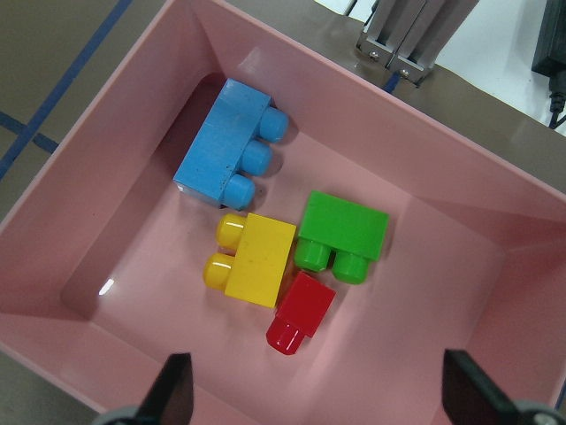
Along the gripper's pointing direction, the red block at (299,314) lies ahead of the fingertips by 135 mm.
